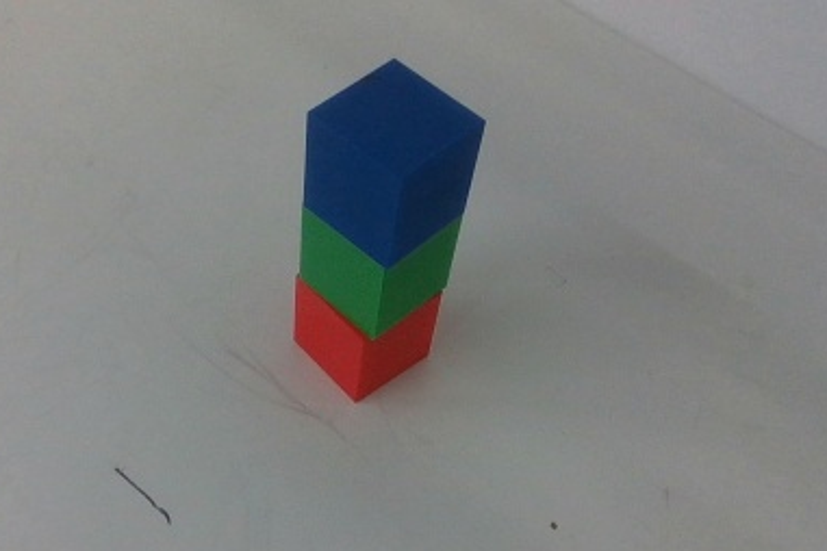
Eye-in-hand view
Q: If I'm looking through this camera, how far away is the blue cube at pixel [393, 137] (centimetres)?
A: 36.9 centimetres
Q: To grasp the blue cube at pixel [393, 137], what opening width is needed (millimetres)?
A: 72 millimetres
